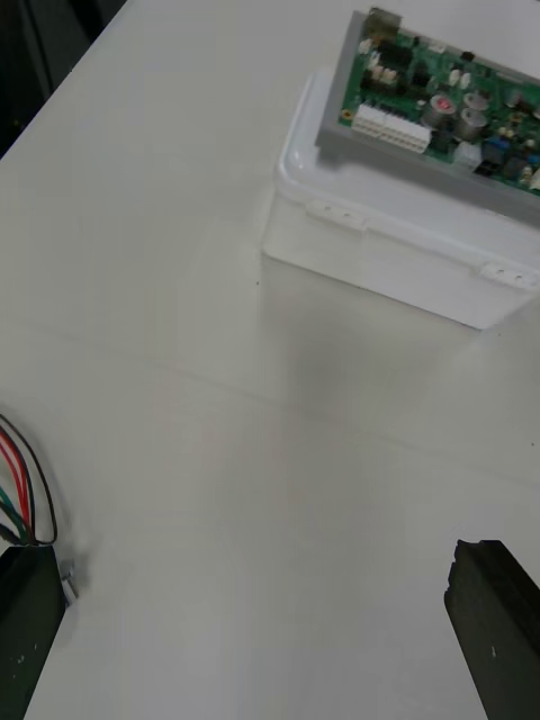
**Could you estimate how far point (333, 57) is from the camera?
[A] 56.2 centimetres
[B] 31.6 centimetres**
A

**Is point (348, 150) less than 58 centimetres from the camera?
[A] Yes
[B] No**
A

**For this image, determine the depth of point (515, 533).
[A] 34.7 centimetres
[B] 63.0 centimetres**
A

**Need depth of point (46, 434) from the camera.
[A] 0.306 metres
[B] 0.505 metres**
A

